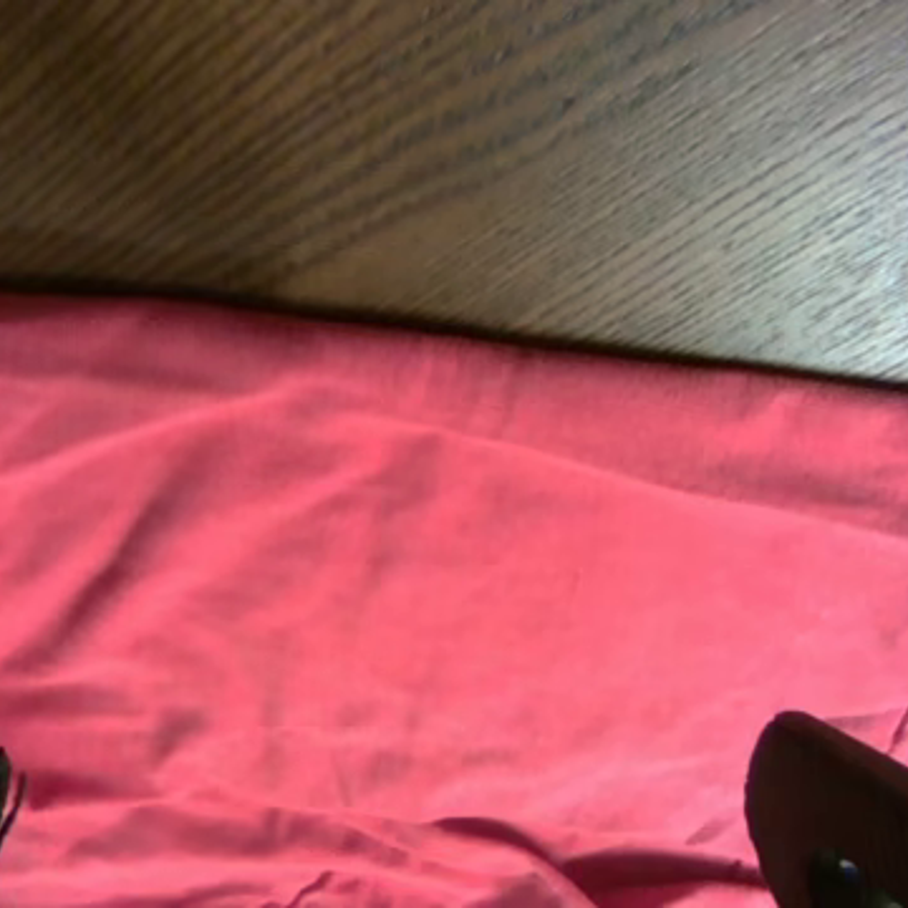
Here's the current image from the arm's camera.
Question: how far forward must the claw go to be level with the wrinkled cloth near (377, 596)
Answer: 91 mm

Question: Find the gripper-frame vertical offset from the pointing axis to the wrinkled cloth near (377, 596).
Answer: down: 41 mm

